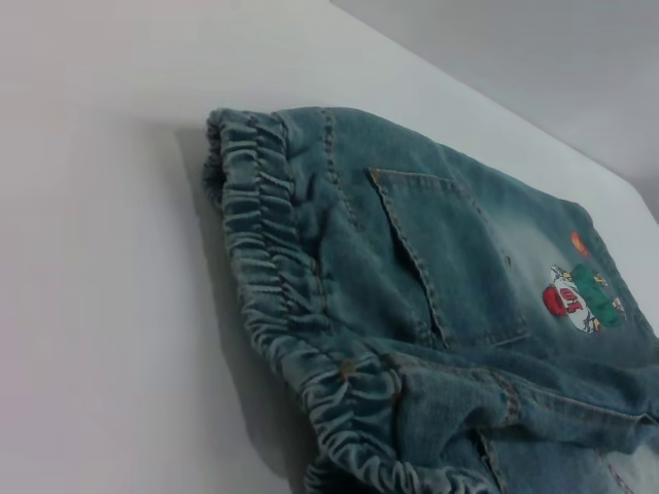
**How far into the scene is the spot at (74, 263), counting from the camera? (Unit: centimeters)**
About 24.9 centimeters

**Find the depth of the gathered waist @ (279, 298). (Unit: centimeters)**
About 28.8 centimeters

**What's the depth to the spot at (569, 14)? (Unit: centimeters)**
About 58.9 centimeters

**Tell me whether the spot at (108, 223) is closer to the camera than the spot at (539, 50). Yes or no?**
Yes

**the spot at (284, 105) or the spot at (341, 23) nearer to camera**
The spot at (284, 105)

